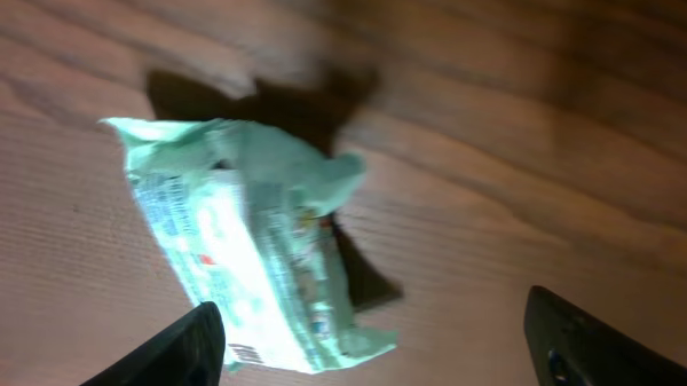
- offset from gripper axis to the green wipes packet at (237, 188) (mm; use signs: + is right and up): -35, 28
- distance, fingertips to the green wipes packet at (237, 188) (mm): 51
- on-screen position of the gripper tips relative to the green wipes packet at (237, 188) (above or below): below
